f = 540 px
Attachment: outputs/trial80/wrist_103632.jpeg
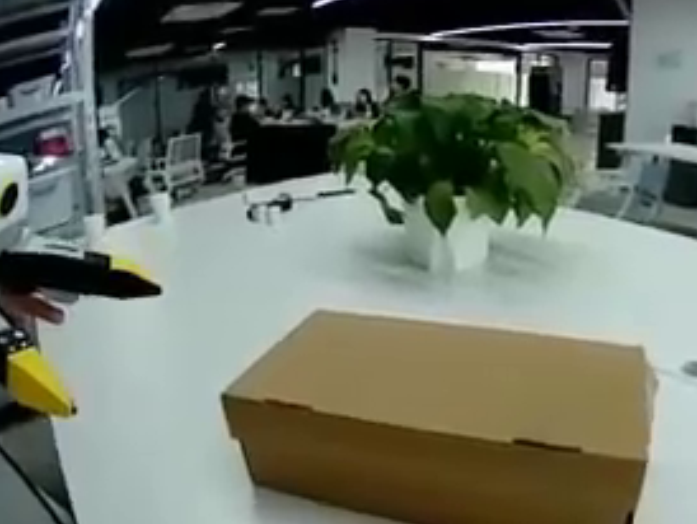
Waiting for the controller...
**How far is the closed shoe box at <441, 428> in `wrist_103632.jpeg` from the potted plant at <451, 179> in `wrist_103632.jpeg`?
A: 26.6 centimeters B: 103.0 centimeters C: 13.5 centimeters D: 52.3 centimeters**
D

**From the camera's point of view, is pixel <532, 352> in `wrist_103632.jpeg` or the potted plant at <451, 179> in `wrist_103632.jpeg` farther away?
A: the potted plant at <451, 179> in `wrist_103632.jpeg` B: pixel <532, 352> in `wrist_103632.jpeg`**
A

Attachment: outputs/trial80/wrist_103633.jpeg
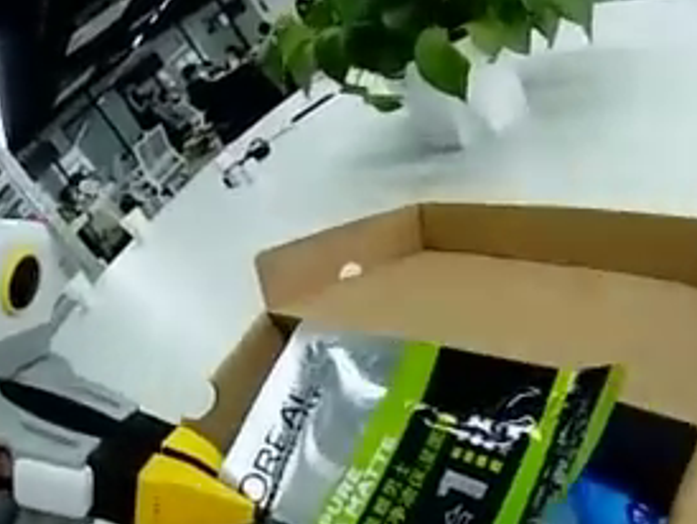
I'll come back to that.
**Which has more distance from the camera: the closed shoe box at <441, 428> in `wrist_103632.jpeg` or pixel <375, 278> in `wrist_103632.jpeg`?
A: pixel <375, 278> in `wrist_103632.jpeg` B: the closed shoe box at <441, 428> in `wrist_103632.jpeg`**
A

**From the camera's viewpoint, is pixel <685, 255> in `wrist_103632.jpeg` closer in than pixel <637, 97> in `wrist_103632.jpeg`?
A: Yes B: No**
A

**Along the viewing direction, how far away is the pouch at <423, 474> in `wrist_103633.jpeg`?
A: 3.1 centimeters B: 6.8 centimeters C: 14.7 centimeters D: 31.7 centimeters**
C

